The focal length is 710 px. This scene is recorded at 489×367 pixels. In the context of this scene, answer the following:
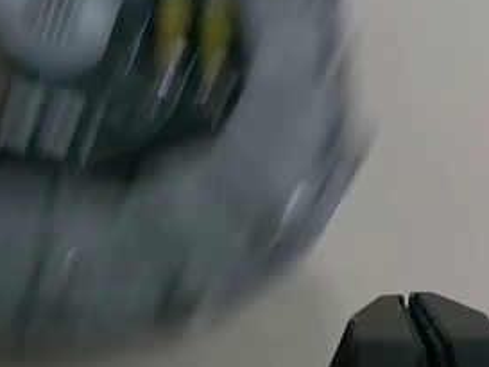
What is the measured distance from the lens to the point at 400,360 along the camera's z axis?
0.070 m

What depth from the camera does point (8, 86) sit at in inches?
4.01

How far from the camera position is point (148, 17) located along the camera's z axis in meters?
0.111

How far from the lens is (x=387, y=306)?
8.6cm

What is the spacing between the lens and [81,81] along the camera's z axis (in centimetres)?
10.7
